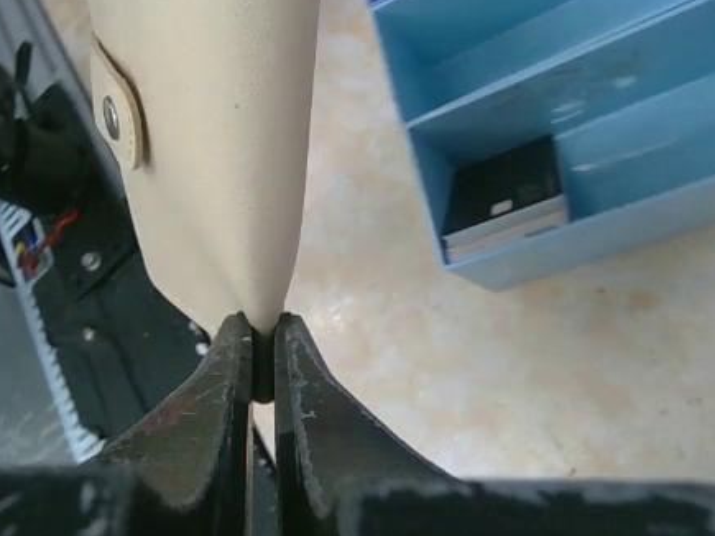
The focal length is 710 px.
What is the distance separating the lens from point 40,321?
0.522 meters

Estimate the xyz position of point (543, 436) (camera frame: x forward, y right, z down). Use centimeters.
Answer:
(35.2, 8.7, 8.0)

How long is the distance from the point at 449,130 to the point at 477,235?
6.1 cm

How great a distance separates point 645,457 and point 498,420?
6.6 cm

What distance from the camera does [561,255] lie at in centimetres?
33.4

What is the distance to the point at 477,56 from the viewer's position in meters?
0.410

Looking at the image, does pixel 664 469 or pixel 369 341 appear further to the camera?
pixel 369 341

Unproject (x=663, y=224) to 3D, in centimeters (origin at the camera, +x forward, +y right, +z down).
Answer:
(32.2, 13.2, -1.9)

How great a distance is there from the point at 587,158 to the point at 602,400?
0.392 feet

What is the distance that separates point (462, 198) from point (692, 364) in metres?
0.125

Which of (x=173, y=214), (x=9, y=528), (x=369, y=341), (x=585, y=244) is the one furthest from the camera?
(x=369, y=341)

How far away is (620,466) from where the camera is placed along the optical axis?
0.335 meters

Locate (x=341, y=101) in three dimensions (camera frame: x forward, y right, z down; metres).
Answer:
(0.452, -0.011, -0.107)

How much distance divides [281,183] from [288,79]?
0.060 feet

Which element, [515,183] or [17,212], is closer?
[515,183]

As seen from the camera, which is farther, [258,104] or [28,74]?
[28,74]

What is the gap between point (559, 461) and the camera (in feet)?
1.135

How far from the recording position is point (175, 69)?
127 millimetres

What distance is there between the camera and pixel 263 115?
121mm

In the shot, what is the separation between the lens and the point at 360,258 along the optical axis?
0.419 m

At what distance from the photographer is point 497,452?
359mm

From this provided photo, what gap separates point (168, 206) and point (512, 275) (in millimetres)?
232

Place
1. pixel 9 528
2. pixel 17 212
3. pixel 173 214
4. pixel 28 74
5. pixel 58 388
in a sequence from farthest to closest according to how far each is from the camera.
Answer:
pixel 28 74, pixel 17 212, pixel 58 388, pixel 173 214, pixel 9 528
